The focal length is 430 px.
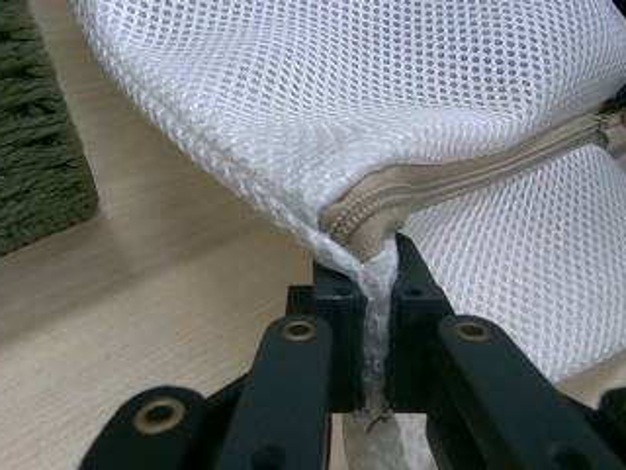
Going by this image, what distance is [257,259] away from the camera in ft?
0.593

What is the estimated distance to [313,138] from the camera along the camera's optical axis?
0.120 metres

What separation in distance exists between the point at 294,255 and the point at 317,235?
90mm

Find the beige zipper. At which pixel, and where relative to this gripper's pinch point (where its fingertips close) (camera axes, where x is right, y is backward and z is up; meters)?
(458, 177), offset (0.045, -0.054, 0.025)

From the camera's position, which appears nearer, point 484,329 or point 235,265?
point 484,329

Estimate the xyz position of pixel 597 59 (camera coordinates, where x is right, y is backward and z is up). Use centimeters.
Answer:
(12.4, -18.0, 7.6)

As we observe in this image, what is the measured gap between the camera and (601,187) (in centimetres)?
20.4

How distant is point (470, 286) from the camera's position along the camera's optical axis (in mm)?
161

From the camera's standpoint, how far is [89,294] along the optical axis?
0.159m

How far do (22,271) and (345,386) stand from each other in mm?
139

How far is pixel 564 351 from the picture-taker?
0.164 m

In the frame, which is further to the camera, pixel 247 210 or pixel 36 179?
pixel 247 210

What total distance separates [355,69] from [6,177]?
0.129 metres

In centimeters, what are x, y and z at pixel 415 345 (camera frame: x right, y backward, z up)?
(2.0, -8.0, -2.1)

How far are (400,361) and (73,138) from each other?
0.132m

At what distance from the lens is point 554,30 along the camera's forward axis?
0.169 metres

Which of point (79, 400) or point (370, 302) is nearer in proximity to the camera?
point (370, 302)

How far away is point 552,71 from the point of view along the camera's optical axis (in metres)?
0.168
